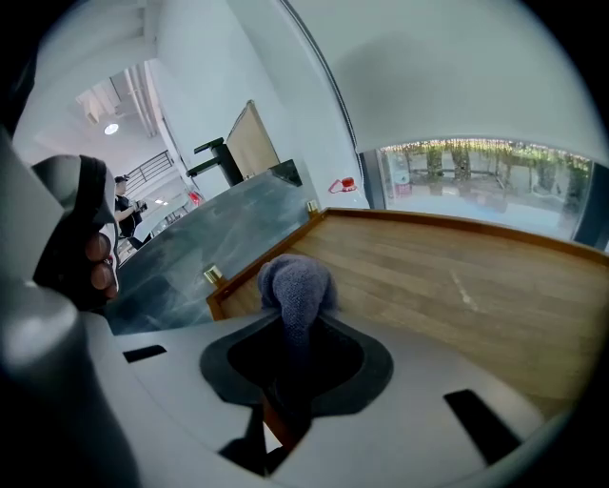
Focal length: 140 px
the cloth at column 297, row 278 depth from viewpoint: 9 cm
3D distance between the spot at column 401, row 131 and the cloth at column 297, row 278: 44 cm
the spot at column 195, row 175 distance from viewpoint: 35 cm
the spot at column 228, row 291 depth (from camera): 19 cm
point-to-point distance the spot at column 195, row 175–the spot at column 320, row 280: 47 cm
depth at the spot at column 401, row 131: 27 cm
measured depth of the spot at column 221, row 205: 21 cm
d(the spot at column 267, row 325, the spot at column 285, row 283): 3 cm
